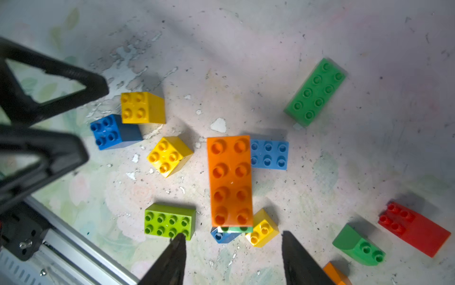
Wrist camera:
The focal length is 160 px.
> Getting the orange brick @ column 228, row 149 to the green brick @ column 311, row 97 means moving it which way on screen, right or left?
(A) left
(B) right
(B)
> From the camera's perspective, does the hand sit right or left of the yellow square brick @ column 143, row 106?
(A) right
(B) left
(A)
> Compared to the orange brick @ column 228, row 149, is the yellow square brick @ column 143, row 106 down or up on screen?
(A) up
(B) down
(A)
